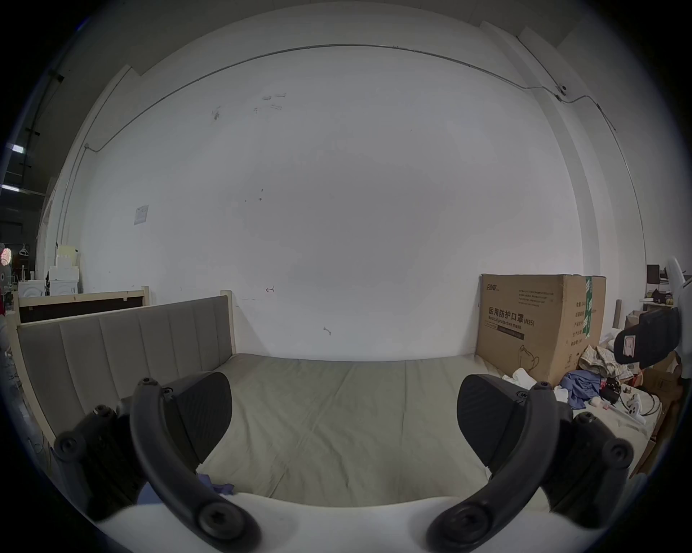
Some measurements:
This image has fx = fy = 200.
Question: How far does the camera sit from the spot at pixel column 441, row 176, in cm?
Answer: The depth is 108.1 centimetres.

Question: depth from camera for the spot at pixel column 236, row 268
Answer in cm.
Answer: About 112.9 centimetres from the camera.

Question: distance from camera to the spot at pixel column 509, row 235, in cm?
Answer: Depth: 106.9 centimetres.

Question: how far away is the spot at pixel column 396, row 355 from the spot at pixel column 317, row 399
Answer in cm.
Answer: I get 58.1 centimetres.

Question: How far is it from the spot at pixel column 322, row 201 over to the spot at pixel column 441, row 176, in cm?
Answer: It's about 75.4 centimetres.

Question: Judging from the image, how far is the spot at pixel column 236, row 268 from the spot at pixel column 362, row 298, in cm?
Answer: About 77.3 centimetres, straight-line.

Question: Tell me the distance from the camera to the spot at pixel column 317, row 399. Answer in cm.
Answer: Close to 68.5 centimetres.

